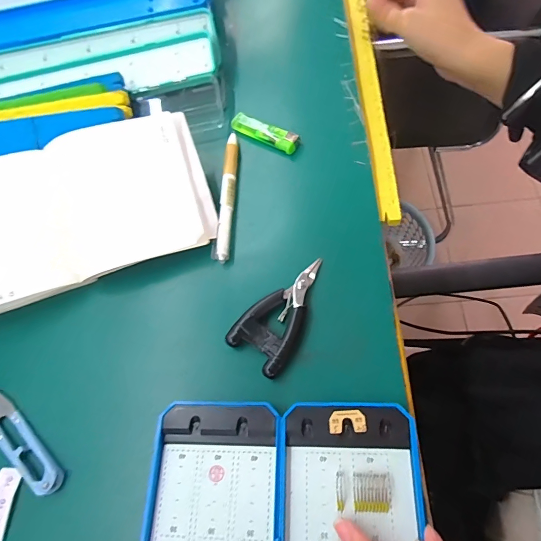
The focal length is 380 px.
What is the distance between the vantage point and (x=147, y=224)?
333mm

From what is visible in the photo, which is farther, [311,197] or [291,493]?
[311,197]

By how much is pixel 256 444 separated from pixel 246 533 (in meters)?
0.052

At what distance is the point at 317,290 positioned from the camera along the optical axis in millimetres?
304

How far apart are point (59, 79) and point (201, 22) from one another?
166 mm

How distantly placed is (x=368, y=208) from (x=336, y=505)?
8.71 inches

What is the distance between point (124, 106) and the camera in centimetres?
36.3

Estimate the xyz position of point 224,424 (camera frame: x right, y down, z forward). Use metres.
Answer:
(-0.032, 0.108, 0.263)

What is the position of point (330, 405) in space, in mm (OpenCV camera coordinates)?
(42, 93, 254)

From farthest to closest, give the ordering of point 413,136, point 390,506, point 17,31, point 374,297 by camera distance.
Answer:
point 413,136 → point 17,31 → point 374,297 → point 390,506

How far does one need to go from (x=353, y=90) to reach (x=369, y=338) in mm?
244

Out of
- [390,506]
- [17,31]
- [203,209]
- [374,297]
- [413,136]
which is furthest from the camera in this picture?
[413,136]

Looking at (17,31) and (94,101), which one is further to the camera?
(17,31)

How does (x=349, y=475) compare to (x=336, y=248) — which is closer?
(x=349, y=475)

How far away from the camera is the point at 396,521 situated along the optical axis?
0.226m

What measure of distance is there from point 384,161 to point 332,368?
7.37 inches

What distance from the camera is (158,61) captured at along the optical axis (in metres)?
0.418

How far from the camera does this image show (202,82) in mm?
400

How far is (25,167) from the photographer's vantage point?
0.343m

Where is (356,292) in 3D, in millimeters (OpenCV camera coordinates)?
(70, 18, 302)

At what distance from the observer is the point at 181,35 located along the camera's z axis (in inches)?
16.54

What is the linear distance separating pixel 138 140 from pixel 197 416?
9.42 inches

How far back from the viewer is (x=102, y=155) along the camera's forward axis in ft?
1.136
